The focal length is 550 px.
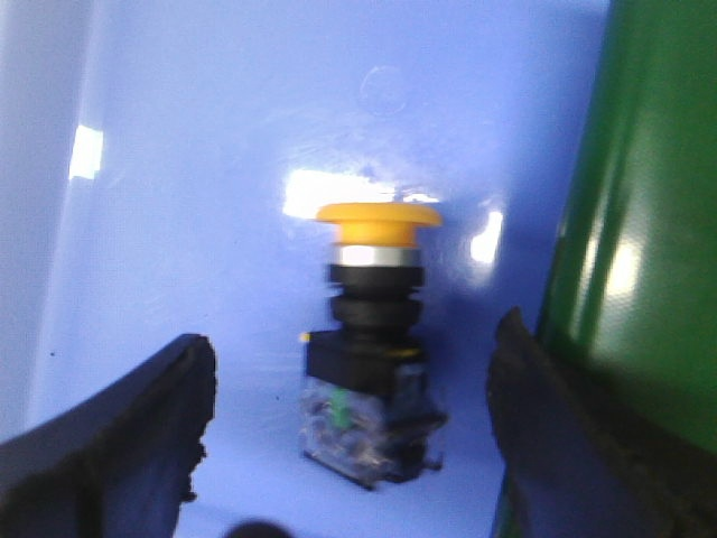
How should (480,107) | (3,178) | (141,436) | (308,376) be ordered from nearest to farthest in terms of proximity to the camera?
(141,436) < (308,376) < (480,107) < (3,178)

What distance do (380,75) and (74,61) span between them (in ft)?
0.367

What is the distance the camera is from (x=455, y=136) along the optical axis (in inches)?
6.57

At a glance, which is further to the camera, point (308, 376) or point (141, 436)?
point (308, 376)

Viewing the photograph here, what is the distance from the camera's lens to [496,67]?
0.162m

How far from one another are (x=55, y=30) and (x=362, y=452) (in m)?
0.173

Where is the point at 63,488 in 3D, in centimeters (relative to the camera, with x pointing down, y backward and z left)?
(2.9, -6.6, 3.5)

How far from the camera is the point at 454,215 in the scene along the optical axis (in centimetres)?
16.5

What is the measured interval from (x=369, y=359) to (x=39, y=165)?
14.4 centimetres

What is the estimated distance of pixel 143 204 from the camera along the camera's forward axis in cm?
20.2

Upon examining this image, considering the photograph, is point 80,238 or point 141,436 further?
point 80,238

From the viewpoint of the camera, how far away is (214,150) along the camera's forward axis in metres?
0.197

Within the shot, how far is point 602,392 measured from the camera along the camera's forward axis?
0.291 feet

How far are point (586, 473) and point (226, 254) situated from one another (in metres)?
0.146

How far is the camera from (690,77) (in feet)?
0.374

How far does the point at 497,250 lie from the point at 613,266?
0.150ft

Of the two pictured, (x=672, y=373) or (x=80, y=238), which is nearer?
(x=672, y=373)

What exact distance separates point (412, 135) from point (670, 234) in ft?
0.268

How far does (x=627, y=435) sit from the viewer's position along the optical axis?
77mm

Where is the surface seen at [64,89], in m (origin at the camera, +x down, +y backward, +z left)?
(-0.055, -0.198, 0.105)

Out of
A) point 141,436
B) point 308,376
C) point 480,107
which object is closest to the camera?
point 141,436

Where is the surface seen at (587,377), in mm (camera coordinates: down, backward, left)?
(29, -119, -49)

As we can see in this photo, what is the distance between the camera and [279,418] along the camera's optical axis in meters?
0.191
